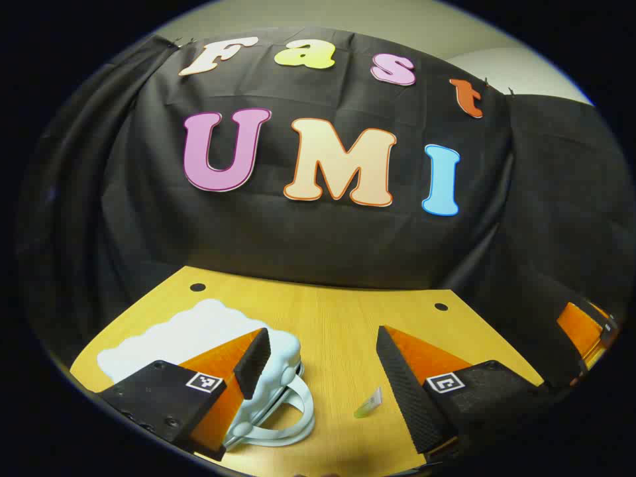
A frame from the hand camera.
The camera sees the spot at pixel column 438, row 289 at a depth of 768 millimeters.
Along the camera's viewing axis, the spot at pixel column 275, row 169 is 616 millimeters out.
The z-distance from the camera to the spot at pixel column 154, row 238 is 670 millimeters.
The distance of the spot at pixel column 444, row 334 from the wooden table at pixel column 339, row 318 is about 320 millimeters.
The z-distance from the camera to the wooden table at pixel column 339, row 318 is 553 millimeters.
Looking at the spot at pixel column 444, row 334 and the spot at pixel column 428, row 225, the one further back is the spot at pixel column 428, row 225.
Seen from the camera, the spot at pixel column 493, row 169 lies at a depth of 633 millimeters.
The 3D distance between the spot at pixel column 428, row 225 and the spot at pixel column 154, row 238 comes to 1064 millimeters.
